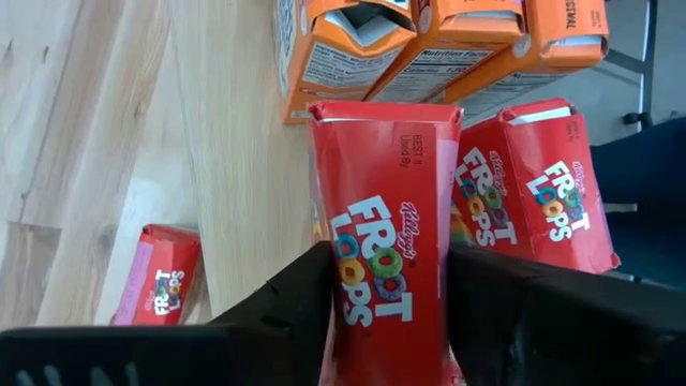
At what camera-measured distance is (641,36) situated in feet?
5.78

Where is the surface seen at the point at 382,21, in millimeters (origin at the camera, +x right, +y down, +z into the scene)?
(13, -61, 122)

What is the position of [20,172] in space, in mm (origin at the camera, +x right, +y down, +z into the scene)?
(-293, -22, 309)

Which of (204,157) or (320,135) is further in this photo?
(204,157)

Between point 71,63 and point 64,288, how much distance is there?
0.21 m

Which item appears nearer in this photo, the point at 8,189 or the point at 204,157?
the point at 204,157

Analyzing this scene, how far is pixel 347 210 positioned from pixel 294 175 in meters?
0.15

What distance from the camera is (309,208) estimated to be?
0.23 m

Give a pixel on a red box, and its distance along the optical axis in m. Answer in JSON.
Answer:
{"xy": [388, 224], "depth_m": 0.085}

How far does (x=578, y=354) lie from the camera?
0.04 meters

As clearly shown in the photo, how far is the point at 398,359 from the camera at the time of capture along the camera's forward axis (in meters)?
0.09

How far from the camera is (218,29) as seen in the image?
0.22 metres

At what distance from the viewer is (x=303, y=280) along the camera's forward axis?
0.250 ft

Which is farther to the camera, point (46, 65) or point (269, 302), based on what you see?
point (46, 65)

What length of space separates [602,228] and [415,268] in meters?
0.09

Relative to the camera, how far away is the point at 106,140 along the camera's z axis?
1.091 ft

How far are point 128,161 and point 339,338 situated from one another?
333mm

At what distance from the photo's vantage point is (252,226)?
22.0 centimetres
